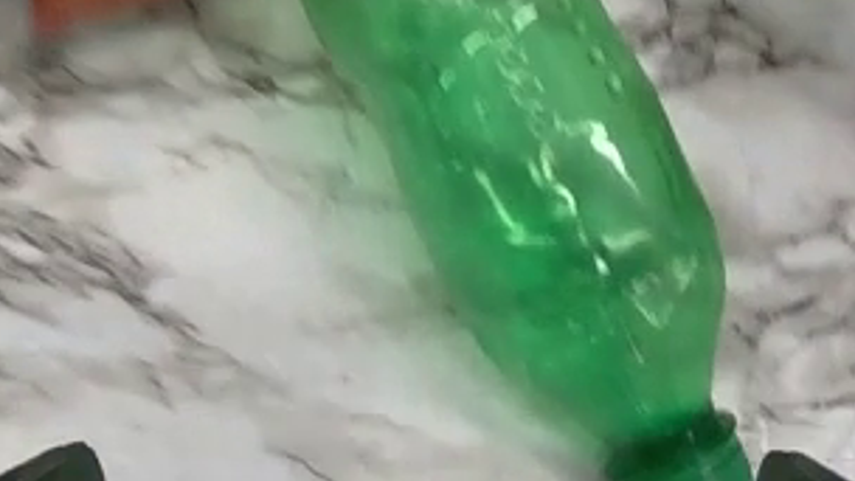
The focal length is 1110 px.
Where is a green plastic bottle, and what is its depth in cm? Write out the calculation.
Location: (451, 1)
Edges: (430, 250), (671, 127)
Apparent size = sqrt((671 - 430)**2 + (250 - 127)**2) = 271 px
True size ~ 5.8 cm
Depth = focal length * true size / apparent size = 1110 * 5.8 / 271 = 23.8 cm
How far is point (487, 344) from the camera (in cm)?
24.9
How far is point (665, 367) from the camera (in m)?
0.237
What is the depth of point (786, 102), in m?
0.311
